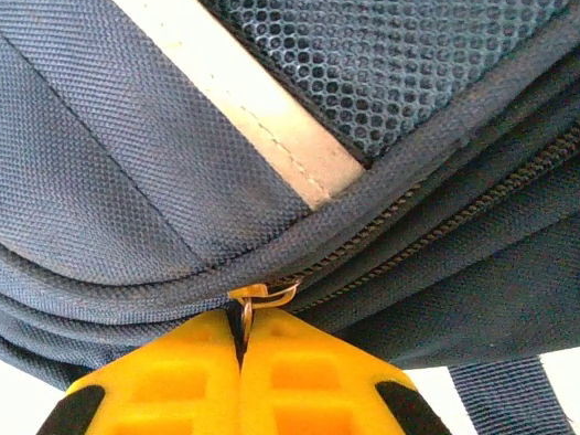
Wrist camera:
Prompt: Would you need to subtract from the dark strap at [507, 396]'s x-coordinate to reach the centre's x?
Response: yes

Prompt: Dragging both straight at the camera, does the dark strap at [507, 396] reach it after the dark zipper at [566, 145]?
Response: yes

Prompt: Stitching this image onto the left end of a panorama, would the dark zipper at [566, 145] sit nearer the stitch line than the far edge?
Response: yes

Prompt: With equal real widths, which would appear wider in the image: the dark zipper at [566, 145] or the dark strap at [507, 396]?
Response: the dark zipper

